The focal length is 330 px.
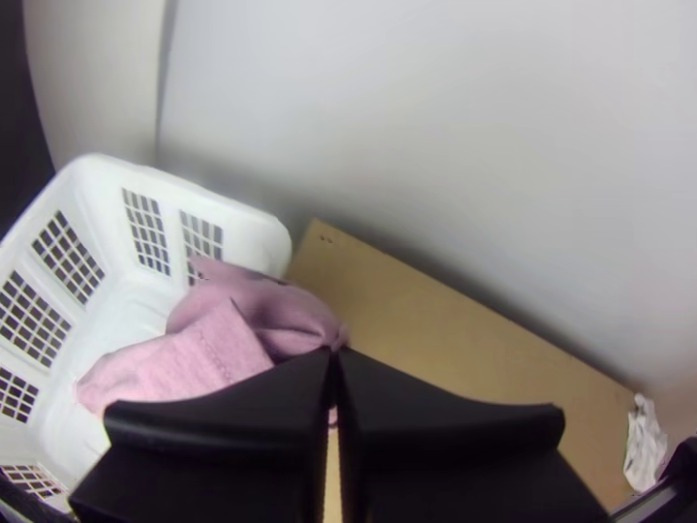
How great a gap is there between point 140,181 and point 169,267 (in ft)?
0.580

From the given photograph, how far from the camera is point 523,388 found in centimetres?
50.6

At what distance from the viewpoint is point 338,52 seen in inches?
16.46

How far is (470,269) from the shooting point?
0.669 m

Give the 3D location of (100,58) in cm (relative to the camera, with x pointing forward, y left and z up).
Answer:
(47.7, 53.6, 45.4)

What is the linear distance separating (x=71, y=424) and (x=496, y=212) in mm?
918

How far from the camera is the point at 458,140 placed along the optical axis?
473 mm

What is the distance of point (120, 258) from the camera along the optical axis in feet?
1.801

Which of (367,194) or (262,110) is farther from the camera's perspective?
(367,194)

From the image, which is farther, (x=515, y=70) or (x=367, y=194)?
(x=367, y=194)

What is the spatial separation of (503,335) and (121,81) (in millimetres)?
930

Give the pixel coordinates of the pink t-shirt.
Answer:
(180, 366)

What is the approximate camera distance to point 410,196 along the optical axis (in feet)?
1.898

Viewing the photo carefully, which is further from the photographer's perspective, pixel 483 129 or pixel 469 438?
pixel 483 129

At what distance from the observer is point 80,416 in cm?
45.0

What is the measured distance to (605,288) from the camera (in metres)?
0.578

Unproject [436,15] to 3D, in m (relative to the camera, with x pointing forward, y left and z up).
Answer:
(0.341, -0.119, 0.322)

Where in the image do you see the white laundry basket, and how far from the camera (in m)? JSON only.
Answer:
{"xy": [255, 224], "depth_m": 0.424}
